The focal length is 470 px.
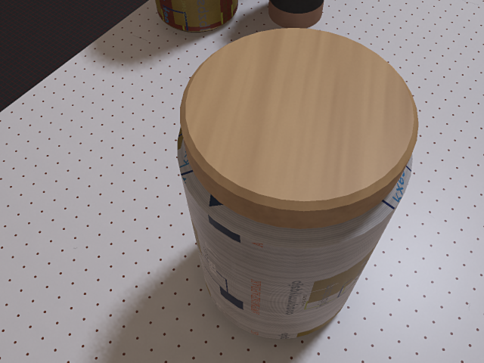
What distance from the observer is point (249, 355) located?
23.9cm

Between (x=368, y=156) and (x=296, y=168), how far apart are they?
2.2cm

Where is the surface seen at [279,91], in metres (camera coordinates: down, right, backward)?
(-0.029, 0.012, -0.152)

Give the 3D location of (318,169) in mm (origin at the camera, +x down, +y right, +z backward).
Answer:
(-4, 22, -136)

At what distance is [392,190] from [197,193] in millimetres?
63

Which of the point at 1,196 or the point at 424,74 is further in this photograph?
the point at 424,74

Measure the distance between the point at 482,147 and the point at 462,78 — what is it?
6.2 centimetres

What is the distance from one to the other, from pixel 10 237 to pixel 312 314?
18.3 centimetres

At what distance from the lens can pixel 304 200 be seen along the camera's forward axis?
0.13m

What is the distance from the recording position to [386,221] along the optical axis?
157mm

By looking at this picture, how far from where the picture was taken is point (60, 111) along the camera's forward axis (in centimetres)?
32.8

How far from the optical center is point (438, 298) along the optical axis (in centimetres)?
25.3

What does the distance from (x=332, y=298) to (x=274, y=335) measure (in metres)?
0.05

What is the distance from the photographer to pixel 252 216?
0.460 ft

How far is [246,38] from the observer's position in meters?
0.17

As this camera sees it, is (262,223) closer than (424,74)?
Yes

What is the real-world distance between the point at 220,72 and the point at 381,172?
2.46 inches

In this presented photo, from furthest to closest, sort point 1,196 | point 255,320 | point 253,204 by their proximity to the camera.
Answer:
point 1,196
point 255,320
point 253,204

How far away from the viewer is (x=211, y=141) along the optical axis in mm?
142

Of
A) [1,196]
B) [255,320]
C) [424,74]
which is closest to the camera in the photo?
[255,320]

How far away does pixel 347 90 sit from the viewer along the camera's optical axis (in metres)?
0.15

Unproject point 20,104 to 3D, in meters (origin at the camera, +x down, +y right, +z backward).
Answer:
(-0.054, -0.157, -0.332)
